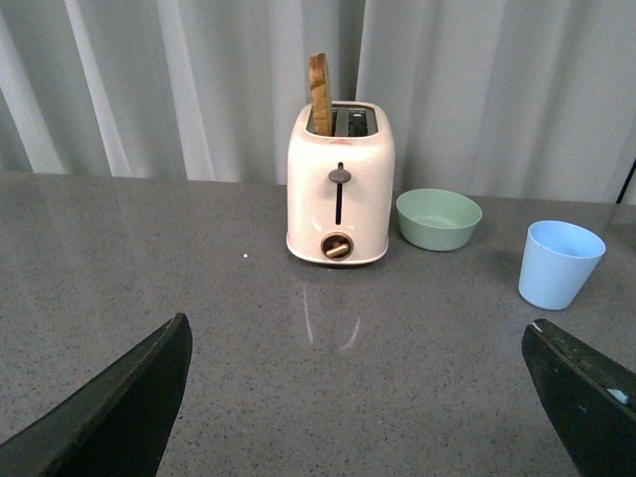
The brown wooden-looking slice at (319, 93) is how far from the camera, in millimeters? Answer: 506 mm
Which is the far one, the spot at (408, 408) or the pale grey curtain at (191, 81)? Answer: The pale grey curtain at (191, 81)
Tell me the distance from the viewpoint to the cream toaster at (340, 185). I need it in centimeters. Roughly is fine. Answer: 47 cm
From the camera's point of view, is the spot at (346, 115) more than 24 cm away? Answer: Yes
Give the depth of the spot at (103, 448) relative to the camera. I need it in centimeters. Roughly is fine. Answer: 7 cm
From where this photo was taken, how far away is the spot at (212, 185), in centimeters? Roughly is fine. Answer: 78 cm
